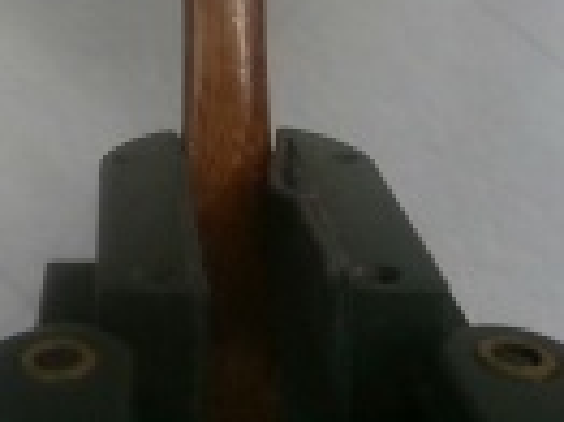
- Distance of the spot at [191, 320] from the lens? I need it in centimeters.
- 7.4 centimeters
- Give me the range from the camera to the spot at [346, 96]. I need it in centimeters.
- 16.9 centimeters
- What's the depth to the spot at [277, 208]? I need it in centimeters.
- 9.3 centimeters
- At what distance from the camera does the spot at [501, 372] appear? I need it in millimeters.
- 72 millimeters
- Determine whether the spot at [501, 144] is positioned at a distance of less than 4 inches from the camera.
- No
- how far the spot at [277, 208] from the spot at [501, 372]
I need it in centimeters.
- 2.9 centimeters
